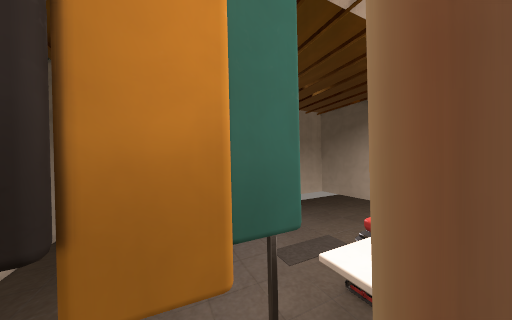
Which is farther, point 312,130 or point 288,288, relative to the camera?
point 312,130

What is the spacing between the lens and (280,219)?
34.61 inches

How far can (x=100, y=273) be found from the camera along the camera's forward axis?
1.616 feet

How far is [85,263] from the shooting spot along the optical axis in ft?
1.577

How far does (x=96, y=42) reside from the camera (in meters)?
0.493

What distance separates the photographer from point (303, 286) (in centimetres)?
217.5

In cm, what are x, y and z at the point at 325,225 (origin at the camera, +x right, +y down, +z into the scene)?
(157.0, 147.9, 412.4)

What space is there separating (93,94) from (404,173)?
672 mm

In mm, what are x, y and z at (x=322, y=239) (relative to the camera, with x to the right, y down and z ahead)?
(1235, 1477, 3392)

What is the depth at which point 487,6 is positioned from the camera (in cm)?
4.7

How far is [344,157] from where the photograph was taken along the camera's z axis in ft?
23.949

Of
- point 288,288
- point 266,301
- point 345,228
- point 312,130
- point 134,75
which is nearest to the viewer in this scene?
point 134,75

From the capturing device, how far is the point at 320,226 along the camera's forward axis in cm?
407.1

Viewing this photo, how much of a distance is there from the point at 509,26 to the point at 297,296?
2537 mm

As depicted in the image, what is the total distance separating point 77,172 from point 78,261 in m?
0.232

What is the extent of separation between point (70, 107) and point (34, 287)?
3.375 metres

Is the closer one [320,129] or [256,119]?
[256,119]

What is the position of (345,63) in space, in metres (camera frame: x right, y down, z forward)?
(1.977, -2.131, 4.033)

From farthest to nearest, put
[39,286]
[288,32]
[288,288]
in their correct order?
[39,286] > [288,288] > [288,32]

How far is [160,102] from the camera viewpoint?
0.552 meters

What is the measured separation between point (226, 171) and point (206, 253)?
0.907 ft

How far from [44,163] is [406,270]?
25.14 inches
